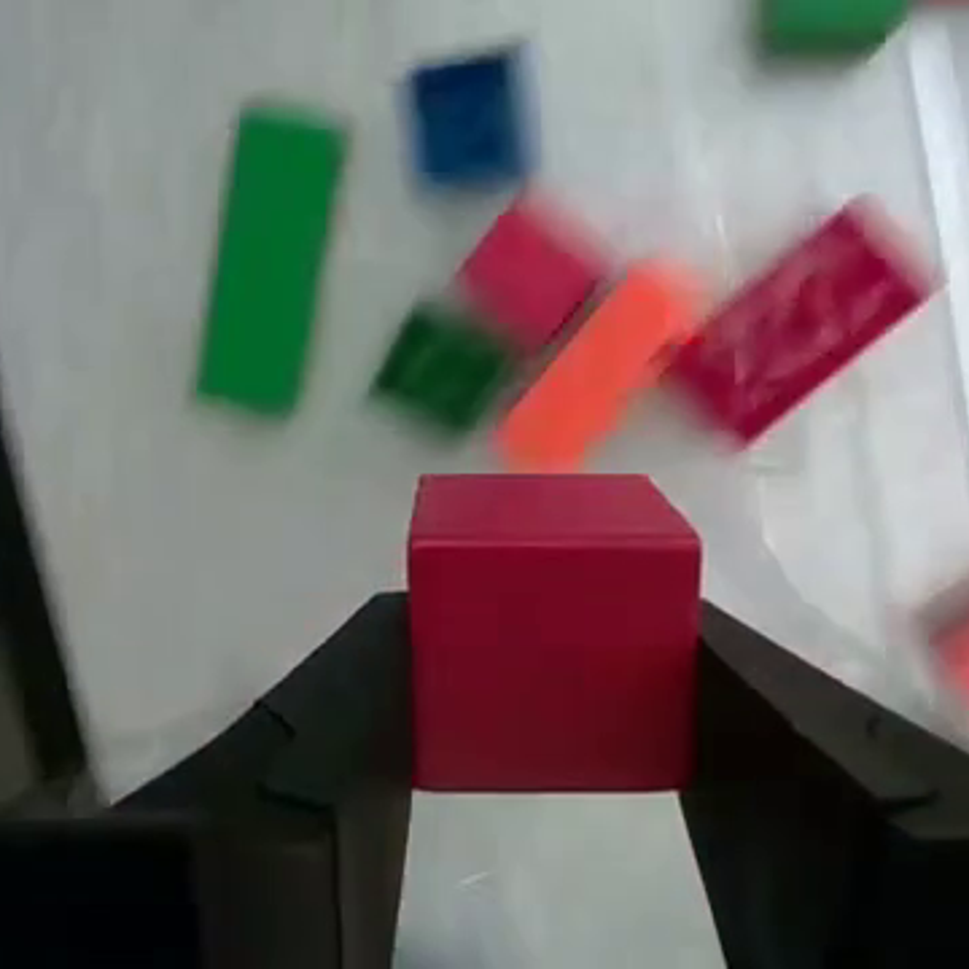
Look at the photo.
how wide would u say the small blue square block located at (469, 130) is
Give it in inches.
1.1in
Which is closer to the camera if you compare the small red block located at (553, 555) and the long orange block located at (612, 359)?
the small red block
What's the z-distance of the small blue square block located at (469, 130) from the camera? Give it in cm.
23.5cm
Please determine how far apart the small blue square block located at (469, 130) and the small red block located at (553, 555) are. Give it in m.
0.181m
